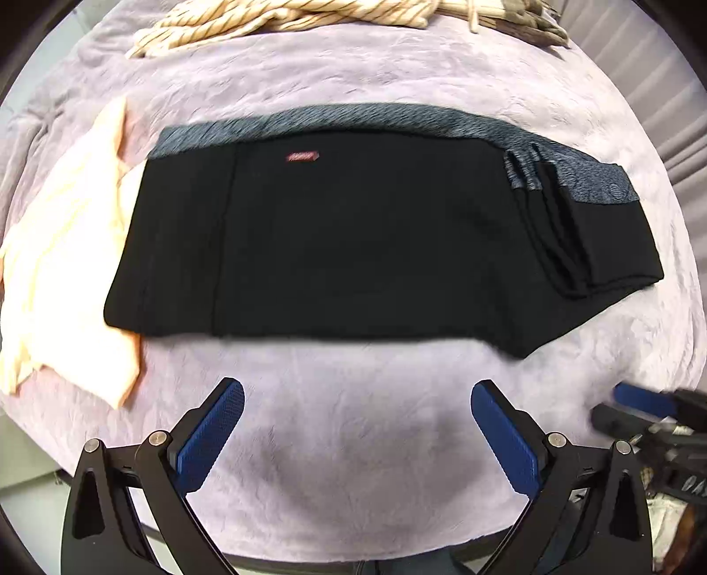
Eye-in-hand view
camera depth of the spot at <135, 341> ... 16.6cm
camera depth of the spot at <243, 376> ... 17.7cm
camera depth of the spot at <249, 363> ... 17.9cm
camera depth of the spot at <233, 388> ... 9.9cm
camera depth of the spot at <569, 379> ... 18.9cm
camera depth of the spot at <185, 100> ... 21.4cm
